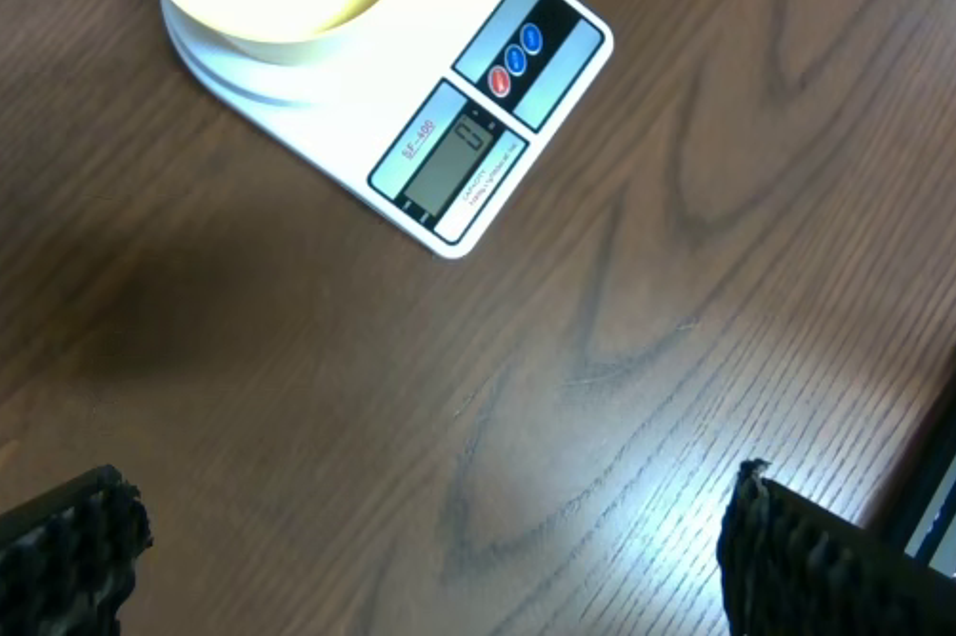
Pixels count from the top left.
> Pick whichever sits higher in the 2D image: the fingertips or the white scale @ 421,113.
The white scale @ 421,113.
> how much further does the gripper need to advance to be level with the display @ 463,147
24.0 centimetres.
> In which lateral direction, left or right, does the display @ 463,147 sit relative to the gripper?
Right.
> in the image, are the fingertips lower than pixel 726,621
No.
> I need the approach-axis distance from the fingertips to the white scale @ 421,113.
24.6 centimetres.
